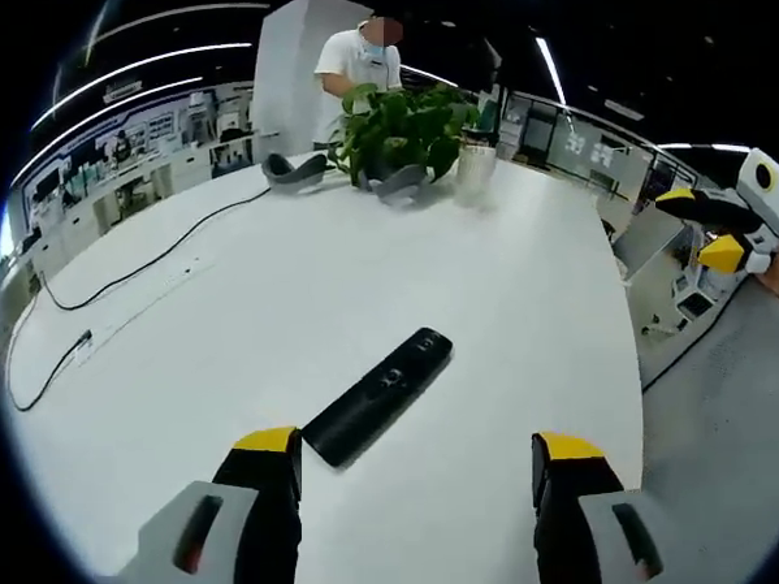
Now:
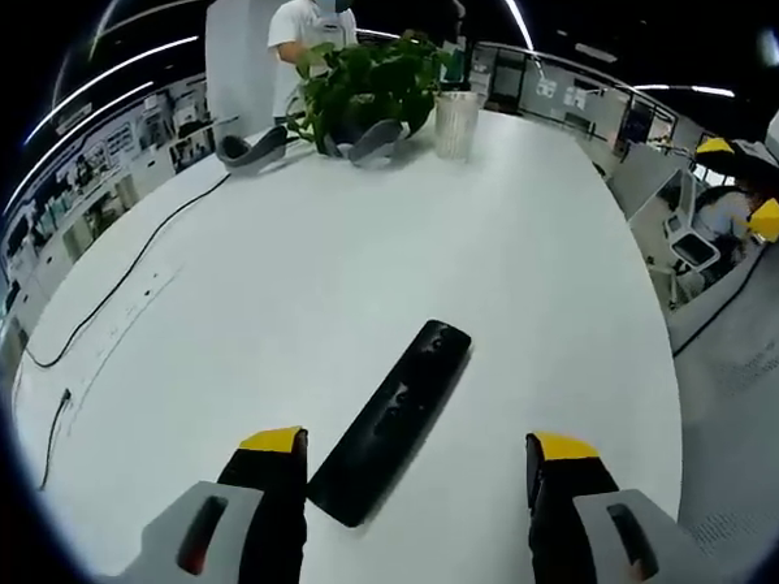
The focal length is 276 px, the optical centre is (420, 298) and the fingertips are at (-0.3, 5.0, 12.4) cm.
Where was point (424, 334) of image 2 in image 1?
[417, 336]
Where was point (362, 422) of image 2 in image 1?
[358, 389]
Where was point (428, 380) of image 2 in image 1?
[414, 368]
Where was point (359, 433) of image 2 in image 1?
[354, 396]
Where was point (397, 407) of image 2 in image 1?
[386, 382]
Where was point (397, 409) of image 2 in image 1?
[386, 383]
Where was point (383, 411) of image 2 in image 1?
[376, 383]
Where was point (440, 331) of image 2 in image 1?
[429, 335]
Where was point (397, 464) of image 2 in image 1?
[379, 425]
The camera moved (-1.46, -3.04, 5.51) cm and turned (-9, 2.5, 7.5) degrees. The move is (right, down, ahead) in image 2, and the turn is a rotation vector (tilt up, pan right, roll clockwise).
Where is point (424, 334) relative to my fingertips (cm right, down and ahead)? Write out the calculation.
Match in image 1: (417, 336)
Lens distortion: small
Without the rotation = (417, 336) rotated by (9, -2.5, -7.5) degrees = (407, 293)
Shift in y = 293 - 334 = -41 px
Pixels from centre = 293 - 298 = -5 px
Depth = (focal length × move down - pixels from centre × move ahead) / shift = (276 × (-3.04) - (-5) × 5.51) / (-41) = (-839.04 - (-27.55)) / (-41) = -811.49 / (-41) = 19.8 cm
Right of the camera = (x - centre x) × depth / focal length = (424 - 420) × 19.8 / 276 = 0.3 cm
Down from the camera = (y - centre y) × depth / focal length = (334 - 298) × 19.8 / 276 = 2.6 cm
Offset = (right, down, depth) - fingertips = (0.3, 2.6, 19.8) - (-0.3, 5.0, 12.4) = (0.6, -2.4, 7.4) cm
Would the fingertips close on that exact spot? no
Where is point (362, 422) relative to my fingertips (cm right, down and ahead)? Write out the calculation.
Match in image 1: (358, 389)
Lens distortion: small
Without the rotation = (358, 389) rotated by (9, -2.5, -7.5) degrees = (357, 351)
Shift in y = 351 - 422 = -71 px
Pixels from centre = 351 - 298 = 53 px
Depth = (focal length × move down - pixels from centre × move ahead) / shift = (276 × (-3.04) - 53 × 5.51) / (-71) = (-839.04 - 292.03) / (-71) = -1131.07 / (-71) = 15.9 cm
Right of the camera ≈ -3.7 cm
Down from the camera ≈ 7.8 cm
Offset = (right, down, depth) - fingertips = (-3.7, 7.8, 15.9) - (-0.3, 5.0, 12.4) = (-3.4, 2.8, 3.5) cm
Would the fingertips close on that exact spot? no
